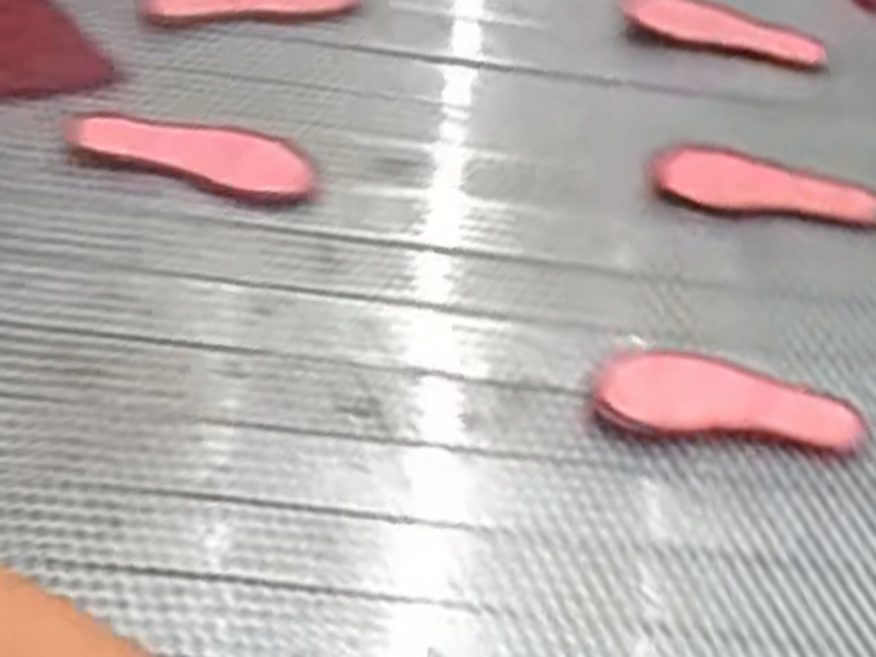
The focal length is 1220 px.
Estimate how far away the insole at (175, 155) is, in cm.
109.9
